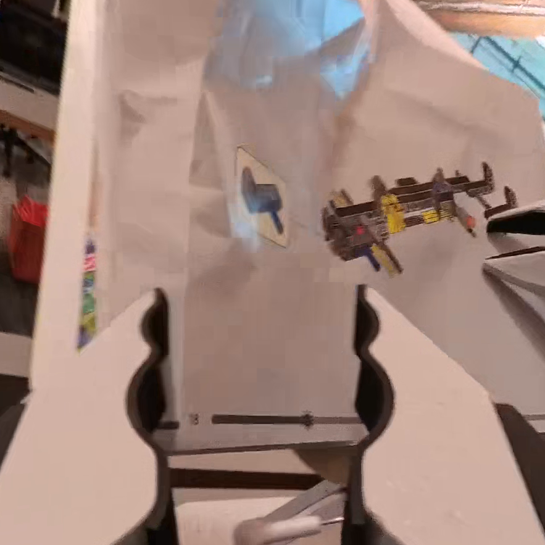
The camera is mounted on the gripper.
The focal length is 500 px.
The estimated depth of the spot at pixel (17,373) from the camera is 15.1 inches.
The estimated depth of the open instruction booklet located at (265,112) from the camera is 6.8 inches.
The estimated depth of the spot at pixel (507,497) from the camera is 2.8 inches.
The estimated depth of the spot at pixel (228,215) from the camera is 6.1 inches.
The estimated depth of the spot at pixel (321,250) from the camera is 6.8 inches.
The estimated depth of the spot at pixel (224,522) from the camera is 12.8 inches.
